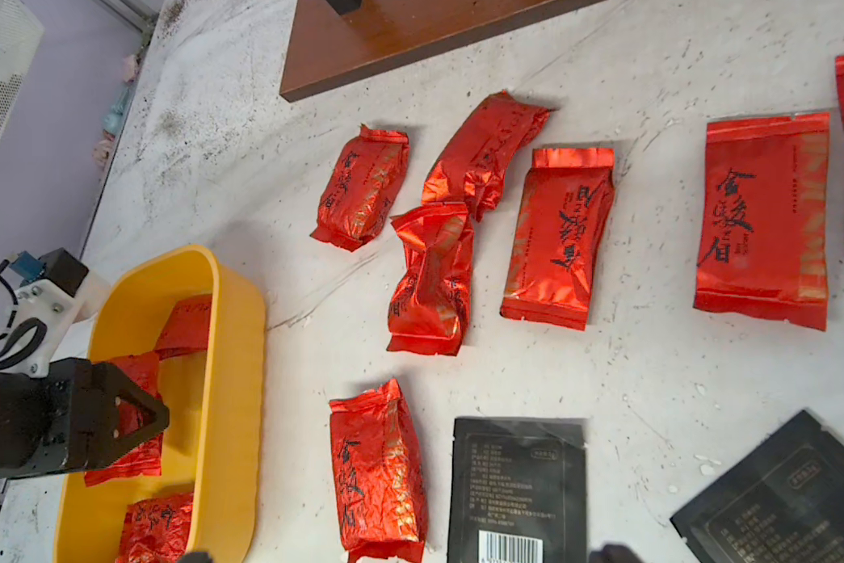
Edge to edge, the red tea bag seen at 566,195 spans 5.1 centimeters.
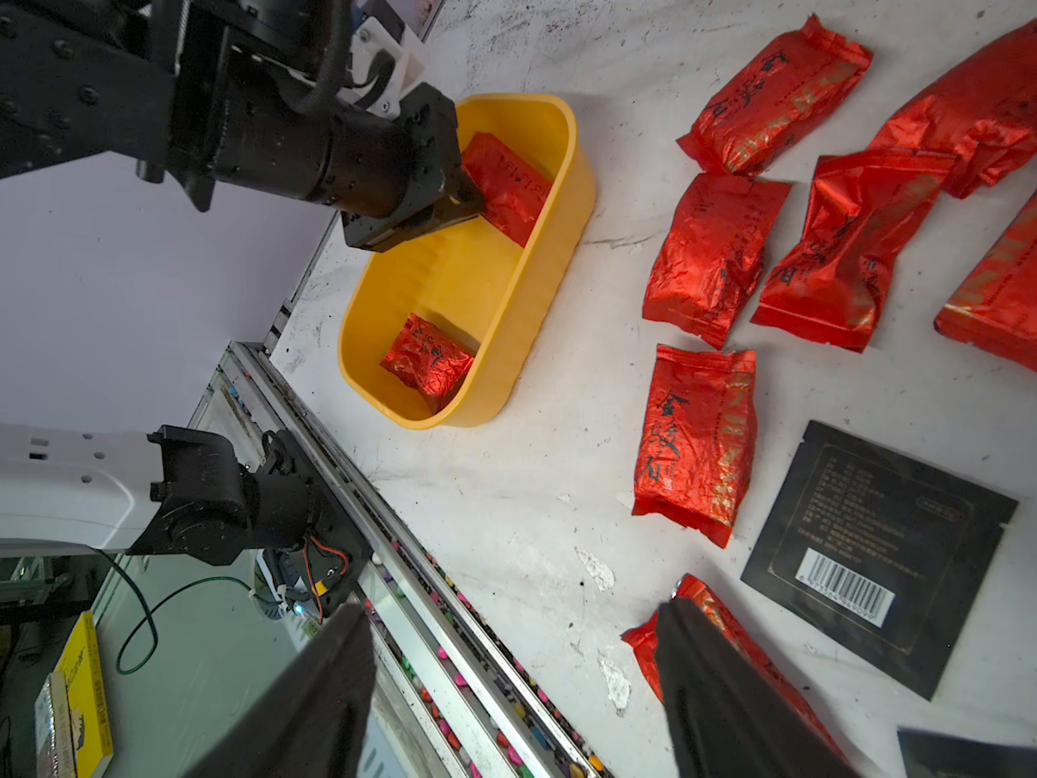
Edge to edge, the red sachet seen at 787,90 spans 5.7 centimeters.
